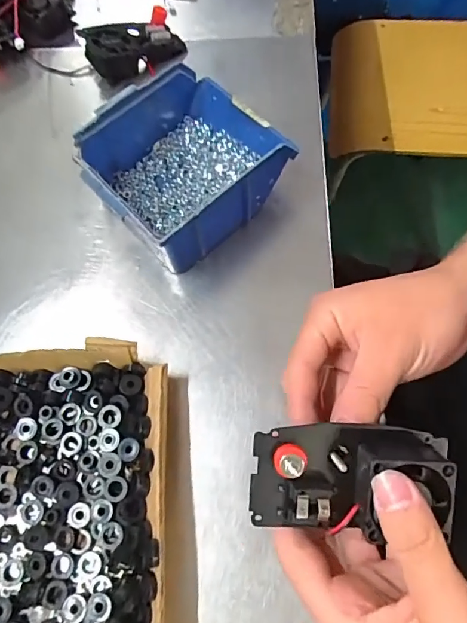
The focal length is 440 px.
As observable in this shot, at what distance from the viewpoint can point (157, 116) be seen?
37.4 cm

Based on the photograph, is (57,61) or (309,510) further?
(57,61)

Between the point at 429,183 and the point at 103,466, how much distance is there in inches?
48.73

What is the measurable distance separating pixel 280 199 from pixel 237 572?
0.289 metres

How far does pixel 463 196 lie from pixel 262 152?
111.0cm

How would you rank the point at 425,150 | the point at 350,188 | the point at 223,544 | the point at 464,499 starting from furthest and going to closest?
the point at 350,188 → the point at 425,150 → the point at 464,499 → the point at 223,544

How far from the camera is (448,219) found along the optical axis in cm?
131.7

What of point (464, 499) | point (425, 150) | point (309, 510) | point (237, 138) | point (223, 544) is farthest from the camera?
point (425, 150)

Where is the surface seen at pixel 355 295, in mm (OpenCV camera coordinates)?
(72, -10, 259)

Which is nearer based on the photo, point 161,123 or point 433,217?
point 161,123

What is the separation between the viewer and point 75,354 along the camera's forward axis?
0.304 metres

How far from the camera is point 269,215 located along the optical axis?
0.385m

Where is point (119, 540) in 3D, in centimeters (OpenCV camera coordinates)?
(-7.3, 14.5, 27.8)

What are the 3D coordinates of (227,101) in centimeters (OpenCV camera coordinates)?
(-0.5, -17.7, 37.1)

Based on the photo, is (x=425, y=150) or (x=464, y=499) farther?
(x=425, y=150)

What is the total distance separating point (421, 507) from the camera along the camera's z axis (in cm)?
18.9

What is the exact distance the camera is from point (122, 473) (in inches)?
11.34

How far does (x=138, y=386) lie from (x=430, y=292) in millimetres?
200

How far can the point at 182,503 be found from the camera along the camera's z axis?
304 mm

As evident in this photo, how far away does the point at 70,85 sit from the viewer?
43.9cm

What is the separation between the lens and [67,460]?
11.58 inches

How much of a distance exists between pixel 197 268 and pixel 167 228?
4.1 centimetres

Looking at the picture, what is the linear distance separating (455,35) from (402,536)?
1.113 m
